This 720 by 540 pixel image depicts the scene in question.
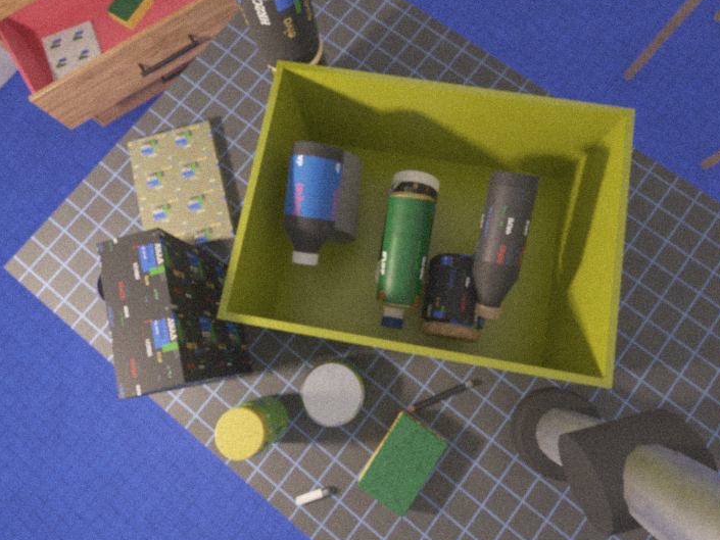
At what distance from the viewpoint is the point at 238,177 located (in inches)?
25.28

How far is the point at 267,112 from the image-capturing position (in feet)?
1.540

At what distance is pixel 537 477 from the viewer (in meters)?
0.529

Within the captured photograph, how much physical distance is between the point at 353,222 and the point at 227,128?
0.277 meters

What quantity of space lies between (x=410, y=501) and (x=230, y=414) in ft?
0.821

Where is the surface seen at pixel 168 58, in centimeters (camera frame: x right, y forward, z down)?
(-47.3, 104.8, -52.1)

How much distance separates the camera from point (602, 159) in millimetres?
481

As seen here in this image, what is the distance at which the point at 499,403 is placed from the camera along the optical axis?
21.68 inches

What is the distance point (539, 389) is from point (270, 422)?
0.354 metres

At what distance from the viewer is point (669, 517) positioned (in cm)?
26.8

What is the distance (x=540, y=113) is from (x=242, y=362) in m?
0.481

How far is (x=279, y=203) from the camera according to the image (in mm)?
542

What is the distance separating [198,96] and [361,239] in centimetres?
35.4

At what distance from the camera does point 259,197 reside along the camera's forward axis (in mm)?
471

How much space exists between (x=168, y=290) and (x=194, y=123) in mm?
366

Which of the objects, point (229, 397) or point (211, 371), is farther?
point (229, 397)

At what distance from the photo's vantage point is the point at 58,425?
1.255 meters

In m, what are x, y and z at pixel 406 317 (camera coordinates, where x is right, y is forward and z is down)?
(0.067, 0.579, 0.068)

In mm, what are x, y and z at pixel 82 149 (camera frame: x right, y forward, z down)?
(-933, 1430, -404)

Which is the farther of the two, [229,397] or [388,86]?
[229,397]
